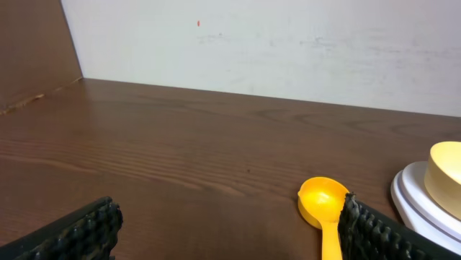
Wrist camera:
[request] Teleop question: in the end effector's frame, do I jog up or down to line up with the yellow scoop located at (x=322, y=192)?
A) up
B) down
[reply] B
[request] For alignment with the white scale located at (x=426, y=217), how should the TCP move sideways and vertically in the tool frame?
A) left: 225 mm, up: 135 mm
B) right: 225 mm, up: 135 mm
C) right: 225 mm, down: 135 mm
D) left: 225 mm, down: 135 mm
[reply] C
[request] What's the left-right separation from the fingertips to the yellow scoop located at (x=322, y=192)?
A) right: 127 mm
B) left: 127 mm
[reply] A
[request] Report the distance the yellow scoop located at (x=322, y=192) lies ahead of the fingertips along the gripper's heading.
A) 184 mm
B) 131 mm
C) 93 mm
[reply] A
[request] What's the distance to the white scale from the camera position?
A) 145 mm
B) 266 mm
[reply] B
